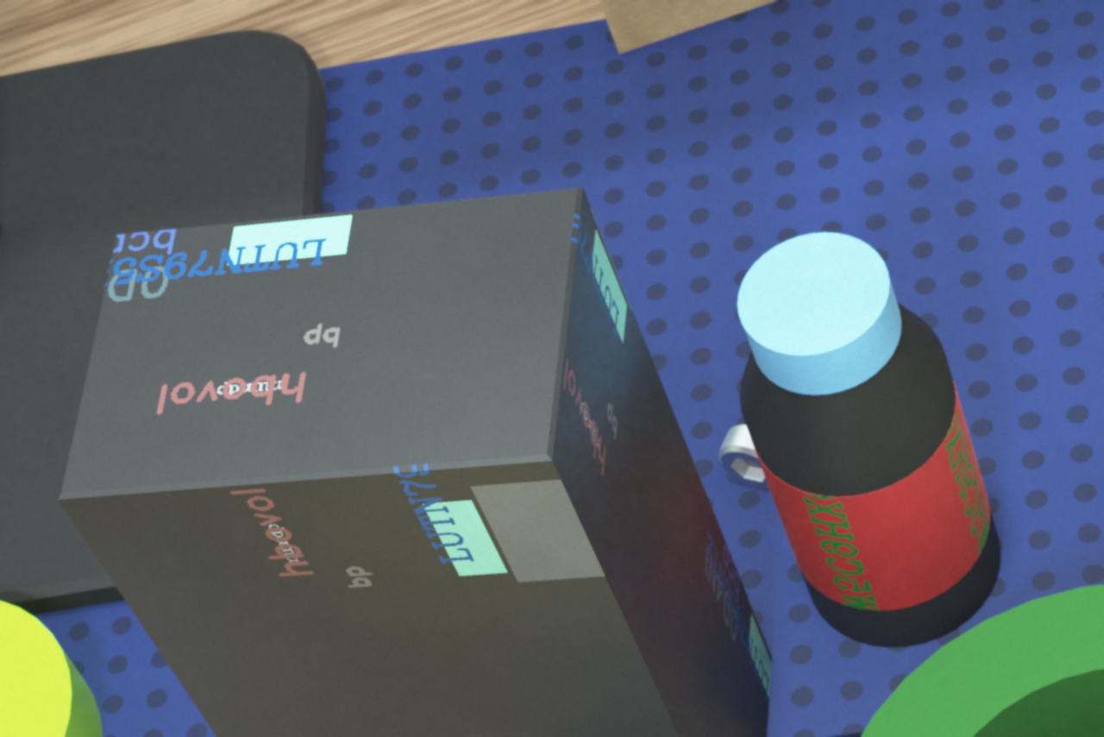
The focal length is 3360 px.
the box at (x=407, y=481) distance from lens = 22.5 inches.
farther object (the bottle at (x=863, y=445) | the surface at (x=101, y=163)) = The surface at (x=101, y=163).
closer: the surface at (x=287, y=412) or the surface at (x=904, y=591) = The surface at (x=287, y=412).
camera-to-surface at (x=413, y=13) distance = 34.3 inches.
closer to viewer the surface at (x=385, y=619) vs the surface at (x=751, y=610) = The surface at (x=385, y=619).
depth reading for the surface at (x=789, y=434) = 26.1 inches.
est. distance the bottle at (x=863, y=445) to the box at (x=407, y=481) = 4.8 inches.
